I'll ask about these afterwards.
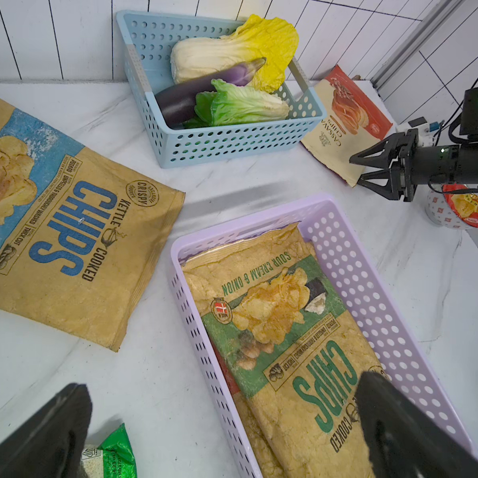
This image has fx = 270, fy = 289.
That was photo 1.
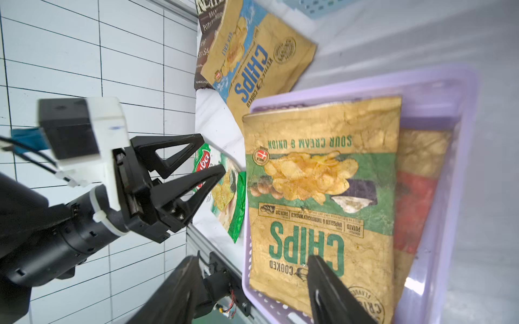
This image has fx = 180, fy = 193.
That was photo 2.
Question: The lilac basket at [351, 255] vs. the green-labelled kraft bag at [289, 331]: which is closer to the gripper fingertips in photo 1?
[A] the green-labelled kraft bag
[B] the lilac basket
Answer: [A]

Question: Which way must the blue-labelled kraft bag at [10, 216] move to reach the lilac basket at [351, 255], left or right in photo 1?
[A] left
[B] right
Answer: [B]

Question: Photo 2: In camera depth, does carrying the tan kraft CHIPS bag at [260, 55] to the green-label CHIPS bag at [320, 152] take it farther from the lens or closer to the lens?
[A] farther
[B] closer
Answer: [B]

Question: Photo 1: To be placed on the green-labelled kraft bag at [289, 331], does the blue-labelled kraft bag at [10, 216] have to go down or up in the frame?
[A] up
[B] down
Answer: [B]

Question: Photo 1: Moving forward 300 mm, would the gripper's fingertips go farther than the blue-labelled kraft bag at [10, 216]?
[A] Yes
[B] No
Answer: [A]

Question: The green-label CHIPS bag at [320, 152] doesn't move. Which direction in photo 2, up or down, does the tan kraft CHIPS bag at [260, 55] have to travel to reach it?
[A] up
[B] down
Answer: [B]

